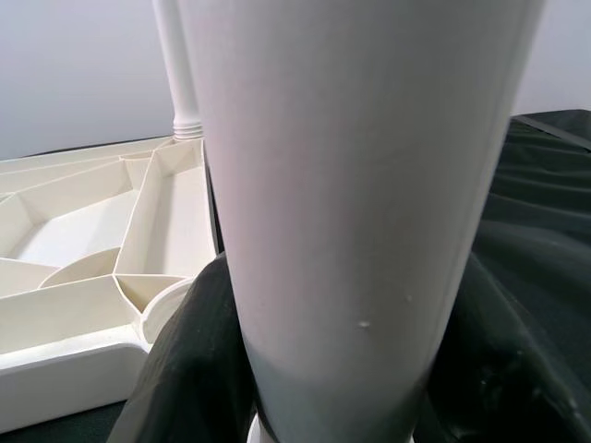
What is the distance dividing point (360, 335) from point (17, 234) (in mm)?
366

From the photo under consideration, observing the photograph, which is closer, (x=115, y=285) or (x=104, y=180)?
(x=115, y=285)

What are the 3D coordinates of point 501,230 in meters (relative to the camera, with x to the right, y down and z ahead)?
(0.149, 0.011, 0.275)

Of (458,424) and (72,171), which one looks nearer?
(458,424)

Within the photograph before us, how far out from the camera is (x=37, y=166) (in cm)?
35.7

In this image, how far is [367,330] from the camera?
0.053m

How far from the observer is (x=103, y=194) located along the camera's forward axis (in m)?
0.390

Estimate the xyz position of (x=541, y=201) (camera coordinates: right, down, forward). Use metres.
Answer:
(0.205, -0.012, 0.316)

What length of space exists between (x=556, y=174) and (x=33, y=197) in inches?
19.49

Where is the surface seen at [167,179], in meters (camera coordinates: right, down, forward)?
(-0.153, -0.042, 0.429)

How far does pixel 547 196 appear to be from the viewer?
32.5cm

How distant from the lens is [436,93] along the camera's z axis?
47 mm

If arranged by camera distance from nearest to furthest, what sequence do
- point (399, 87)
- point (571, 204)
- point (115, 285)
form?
point (399, 87), point (115, 285), point (571, 204)

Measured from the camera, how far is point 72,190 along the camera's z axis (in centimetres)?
36.4

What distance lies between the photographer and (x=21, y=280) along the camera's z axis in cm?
22.1

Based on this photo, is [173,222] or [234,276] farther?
[173,222]

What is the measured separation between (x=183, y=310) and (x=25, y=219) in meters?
0.355

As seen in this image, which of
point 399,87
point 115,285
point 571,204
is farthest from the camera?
point 571,204

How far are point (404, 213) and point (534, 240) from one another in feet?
0.828

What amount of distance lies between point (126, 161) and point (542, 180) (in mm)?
426

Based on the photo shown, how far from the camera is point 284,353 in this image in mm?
56

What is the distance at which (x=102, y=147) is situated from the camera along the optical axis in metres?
0.446
